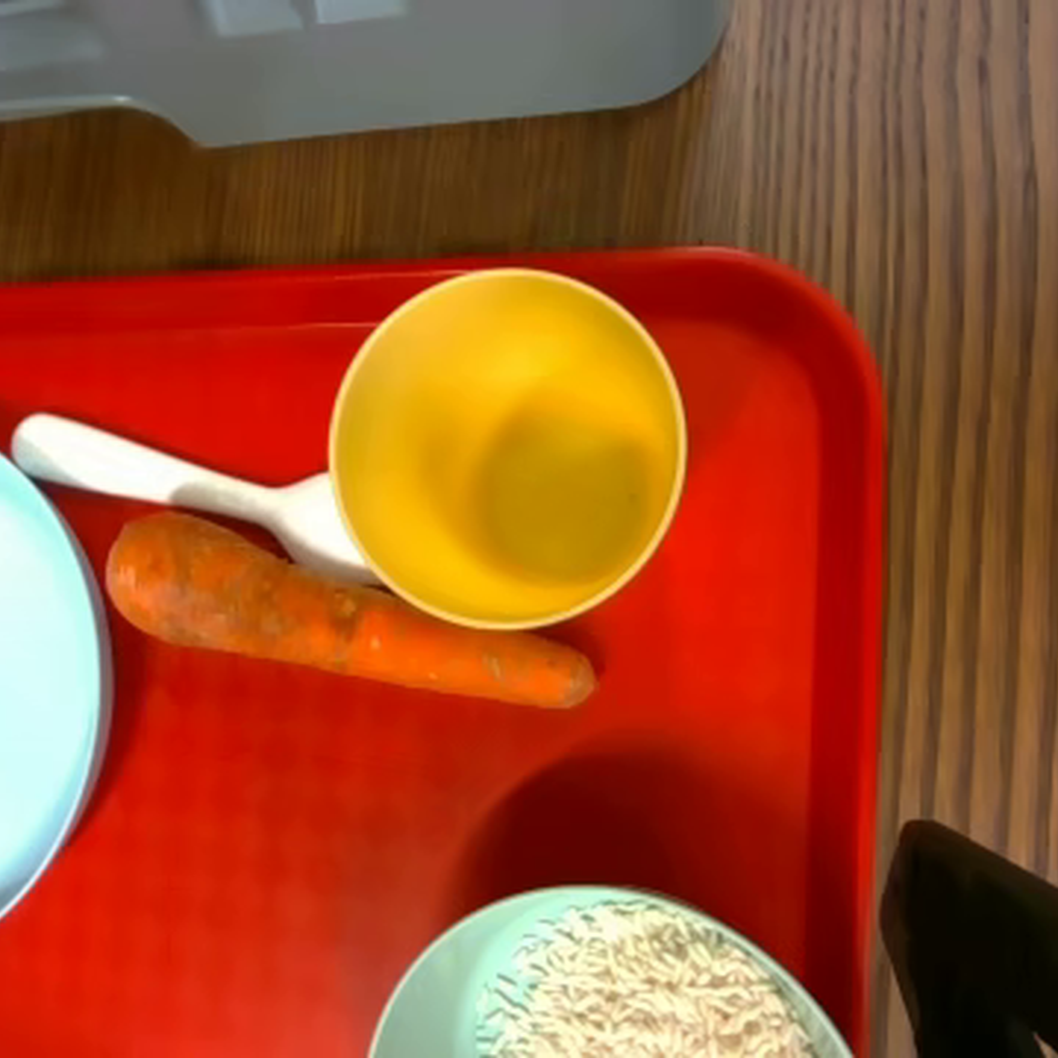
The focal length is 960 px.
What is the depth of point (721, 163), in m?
0.276
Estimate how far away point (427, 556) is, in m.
0.225
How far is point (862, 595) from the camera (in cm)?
23.9
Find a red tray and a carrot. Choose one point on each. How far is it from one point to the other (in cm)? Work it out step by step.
Red tray: pixel (321, 809), depth ≈ 29.4 cm
Carrot: pixel (216, 598), depth ≈ 27.0 cm
Gap in the image plane ≈ 7.2 cm
Depth gap = 29.4 - 27.0 = 2.4 cm
Straight-line distance = √(gap in the image plane² + depth gap²) = √(7.2² + 2.4²) = 7.6 cm
